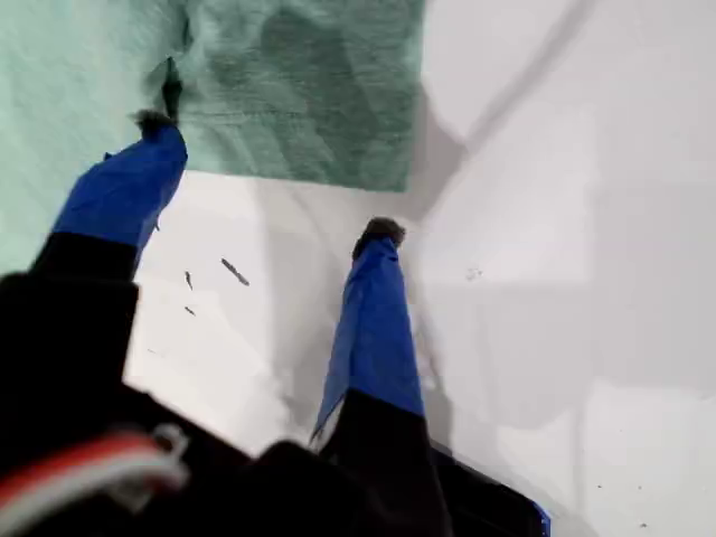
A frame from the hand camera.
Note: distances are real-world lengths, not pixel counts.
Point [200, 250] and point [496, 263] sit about 5 inches from each other.
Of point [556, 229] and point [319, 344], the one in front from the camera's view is point [556, 229].
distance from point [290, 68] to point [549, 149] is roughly 4 inches
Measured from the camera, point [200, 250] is 10 inches away.
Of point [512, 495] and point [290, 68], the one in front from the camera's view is point [290, 68].
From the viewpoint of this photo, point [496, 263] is 9 inches away.
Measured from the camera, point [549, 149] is 8 inches away.
